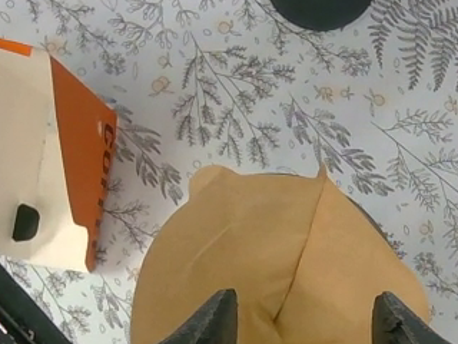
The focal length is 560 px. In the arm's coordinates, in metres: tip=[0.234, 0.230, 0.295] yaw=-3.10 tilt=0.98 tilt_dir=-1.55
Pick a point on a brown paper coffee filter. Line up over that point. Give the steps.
Brown paper coffee filter: at (282, 240)
Spot straight below the gripper: (298, 298)
Error right in the picture ≈ -0.007 m
Error up in the picture ≈ 0.025 m
Picture right, in the arm's axes = (cos(yaw), sin(yaw)) = (cos(-3.10), sin(-3.10)) = (-0.999, -0.042)
Picture up, in the arm's axes = (-sin(yaw), cos(yaw)) = (0.042, -0.999)
Move = error right · picture right + error up · picture up = -0.007 · (-0.999, -0.042) + 0.025 · (0.042, -0.999) = (0.008, -0.025) m
Goal = tip + move = (0.234, 0.230) + (0.008, -0.025) = (0.242, 0.205) m
Distance to move = √(0.008² + (-0.025)²) = 0.026 m
Lined up before moving (within 0.02 m)? 0.026 ≥ 0.02, so no
